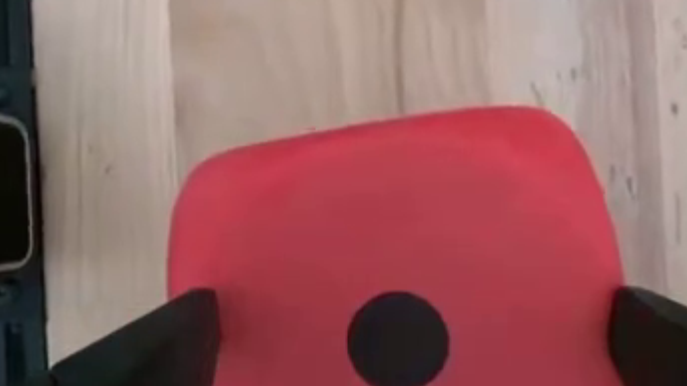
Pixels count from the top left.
EE-frame delta to the red die near 398,243	Left: 0.1 inches, up: 0.5 inches, forward: 0.0 inches
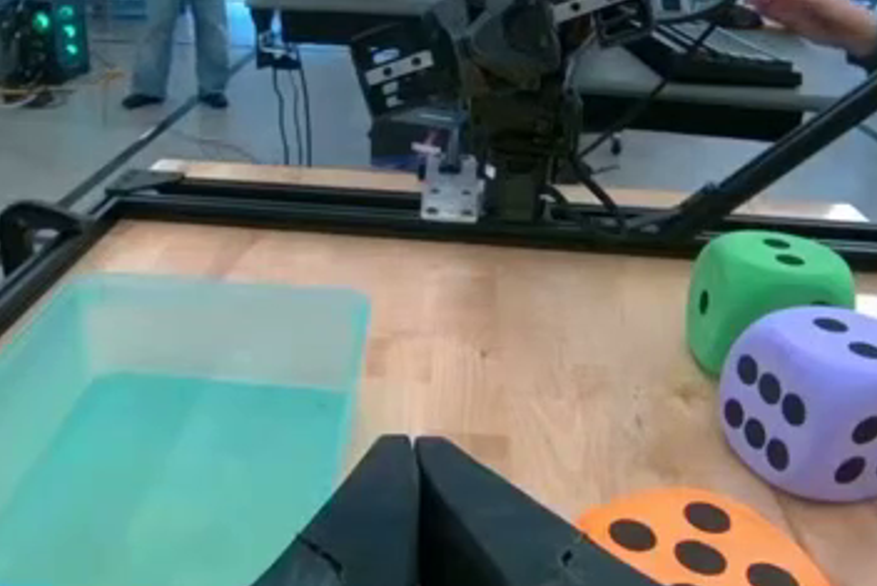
EE-frame delta to the translucent teal tray near 108,487	Left: 5.2 inches, down: 6.7 inches, forward: 10.6 inches
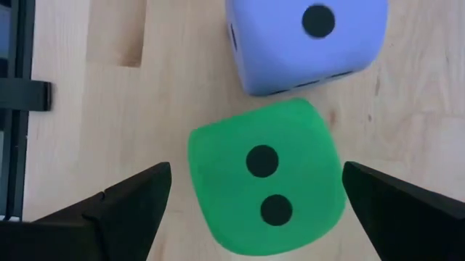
EE-frame delta to the purple die near 306,40	Right: 1.0 inches, up: 2.3 inches, forward: 1.3 inches
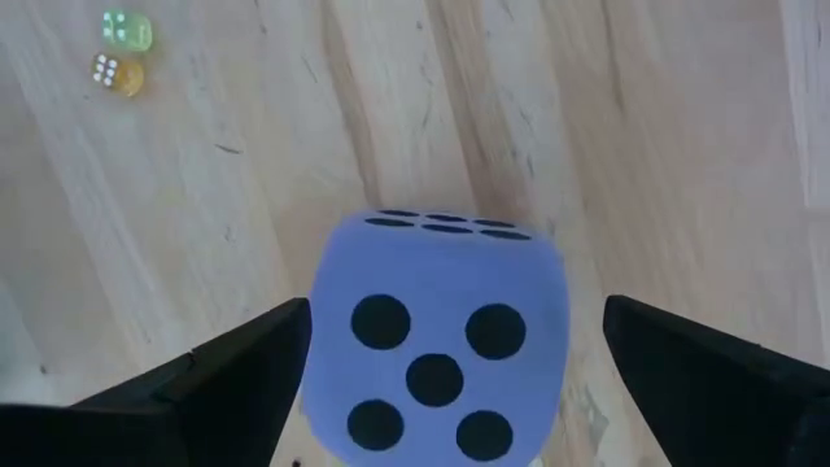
EE-frame delta to the green die near 127,30	Left: 5.3 inches, up: 3.1 inches, forward: 3.9 inches
